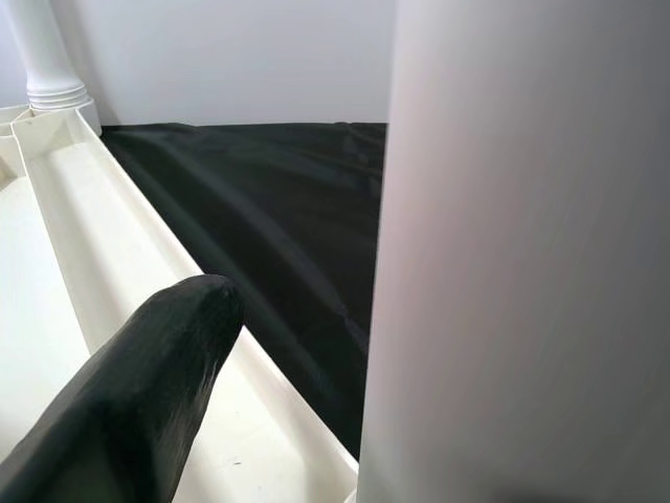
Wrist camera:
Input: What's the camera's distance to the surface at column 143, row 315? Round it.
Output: Approximately 7 centimeters
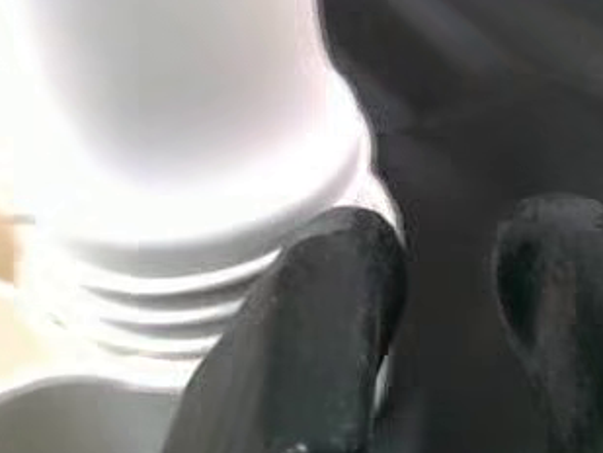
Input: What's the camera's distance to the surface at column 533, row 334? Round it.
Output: Approximately 8 centimeters
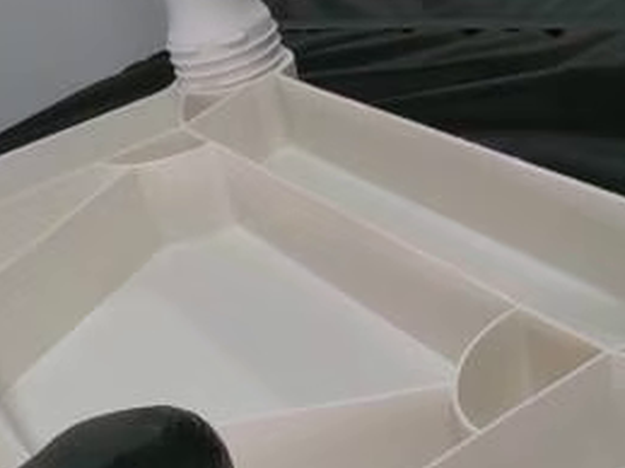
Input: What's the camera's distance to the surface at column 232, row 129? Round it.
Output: Approximately 45 centimeters
